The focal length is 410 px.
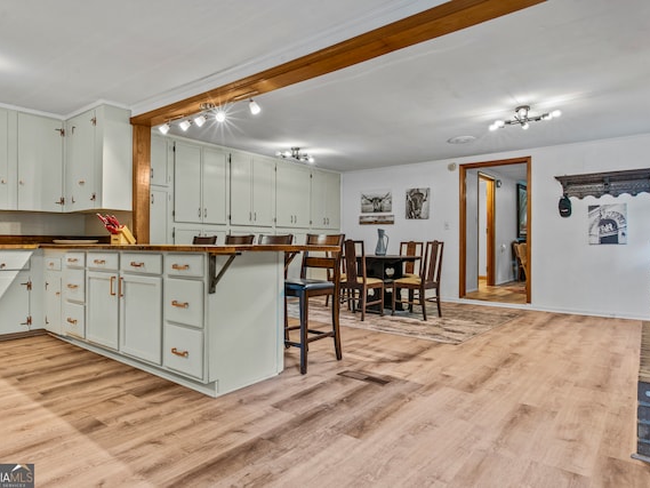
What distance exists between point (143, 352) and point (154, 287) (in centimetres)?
46

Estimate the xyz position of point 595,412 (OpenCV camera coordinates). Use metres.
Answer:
(1.46, 0.90, 2.20)

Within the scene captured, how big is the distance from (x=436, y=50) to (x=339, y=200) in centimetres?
515

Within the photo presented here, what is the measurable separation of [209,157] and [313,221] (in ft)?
7.53

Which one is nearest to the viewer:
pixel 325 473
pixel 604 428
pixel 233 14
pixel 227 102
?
pixel 325 473

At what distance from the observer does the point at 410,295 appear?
17.4 ft

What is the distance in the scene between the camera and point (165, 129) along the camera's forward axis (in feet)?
13.3

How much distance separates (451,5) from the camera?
210 cm

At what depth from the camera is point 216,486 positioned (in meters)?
1.50

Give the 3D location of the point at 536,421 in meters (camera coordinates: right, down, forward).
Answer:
(1.08, 0.90, 2.08)

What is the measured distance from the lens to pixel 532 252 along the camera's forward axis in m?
5.83

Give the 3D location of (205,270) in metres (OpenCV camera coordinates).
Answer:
(-0.69, 0.15, 2.35)

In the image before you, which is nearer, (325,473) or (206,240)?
(325,473)

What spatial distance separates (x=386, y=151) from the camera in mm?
6058

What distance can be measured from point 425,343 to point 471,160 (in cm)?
373

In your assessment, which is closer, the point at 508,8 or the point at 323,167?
the point at 508,8

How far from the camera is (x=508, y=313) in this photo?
5345 millimetres

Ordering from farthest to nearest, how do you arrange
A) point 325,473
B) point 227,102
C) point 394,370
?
point 227,102 > point 394,370 > point 325,473

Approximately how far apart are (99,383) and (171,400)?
0.61 meters

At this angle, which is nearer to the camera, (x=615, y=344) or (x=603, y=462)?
(x=603, y=462)

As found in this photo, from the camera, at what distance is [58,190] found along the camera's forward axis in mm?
4313

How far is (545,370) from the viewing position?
2.90 meters

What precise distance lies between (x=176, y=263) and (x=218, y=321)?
47cm
